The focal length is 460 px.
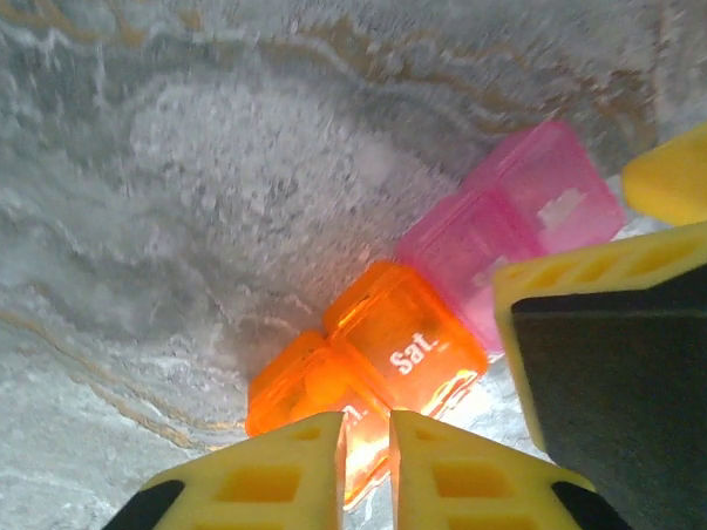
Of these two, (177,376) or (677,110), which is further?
(677,110)

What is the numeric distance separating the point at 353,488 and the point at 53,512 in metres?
0.081

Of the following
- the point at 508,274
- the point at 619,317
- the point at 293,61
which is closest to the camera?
the point at 619,317

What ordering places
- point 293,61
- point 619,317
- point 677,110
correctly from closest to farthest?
1. point 619,317
2. point 293,61
3. point 677,110

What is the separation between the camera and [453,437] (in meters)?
0.077

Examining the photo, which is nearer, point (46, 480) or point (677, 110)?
point (46, 480)

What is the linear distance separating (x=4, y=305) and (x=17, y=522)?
0.191ft

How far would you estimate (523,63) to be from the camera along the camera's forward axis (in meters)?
0.141

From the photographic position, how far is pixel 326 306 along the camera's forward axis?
0.135 metres

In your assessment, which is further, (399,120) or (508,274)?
(399,120)

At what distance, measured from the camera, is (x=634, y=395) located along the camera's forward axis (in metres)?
0.063

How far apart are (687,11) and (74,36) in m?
0.189

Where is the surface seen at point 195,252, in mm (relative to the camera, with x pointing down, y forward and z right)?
(-3, 125, -43)

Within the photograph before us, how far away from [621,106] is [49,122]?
17.0 cm

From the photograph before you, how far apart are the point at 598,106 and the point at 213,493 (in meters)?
0.157

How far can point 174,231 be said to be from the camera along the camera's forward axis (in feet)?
0.402

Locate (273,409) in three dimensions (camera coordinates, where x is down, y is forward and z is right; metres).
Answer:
(0.036, 0.115, -0.020)

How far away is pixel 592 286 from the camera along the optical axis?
72 millimetres

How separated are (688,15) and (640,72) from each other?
2.7cm

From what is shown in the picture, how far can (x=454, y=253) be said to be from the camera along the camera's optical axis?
11.9cm

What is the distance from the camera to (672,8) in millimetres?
152

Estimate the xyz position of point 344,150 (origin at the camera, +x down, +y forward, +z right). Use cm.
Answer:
(-3.2, 13.1, -0.3)

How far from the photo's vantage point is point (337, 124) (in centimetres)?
13.0
